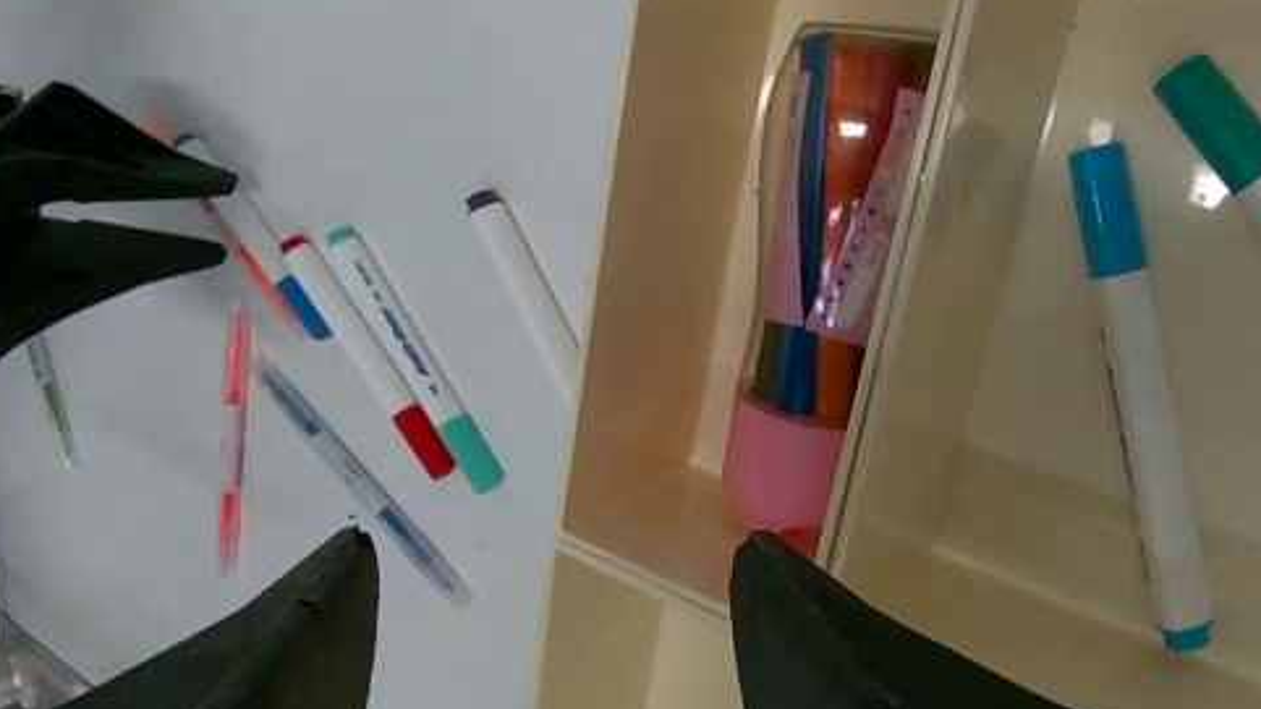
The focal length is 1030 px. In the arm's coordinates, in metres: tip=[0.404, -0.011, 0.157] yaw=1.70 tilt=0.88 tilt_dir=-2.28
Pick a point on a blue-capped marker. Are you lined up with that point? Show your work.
Blue-capped marker: pixel (1110, 226)
Where the gripper would land if lowered vertically: (839, 416)
Error right in the image ≈ 0.037 m
Error up in the image ≈ 0.039 m
Image right, in the arm's axes = (cos(yaw), sin(yaw)) = (cos(1.70), sin(1.70)) = (-0.129, 0.992)
Image up, in the arm's axes = (-sin(yaw), cos(yaw)) = (-0.992, -0.129)
Move = error right × image right + error up × image up = 0.037 × (-0.129, 0.992) + 0.039 × (-0.992, -0.129) = (-0.043, 0.032) m
Target = tip + move = (0.404, -0.011) + (-0.043, 0.032) = (0.361, 0.021) m
Distance to move = √((-0.043)² + 0.032²) = 0.054 m
Lined up (within 0.02 m)? 0.054 ≥ 0.02, so no
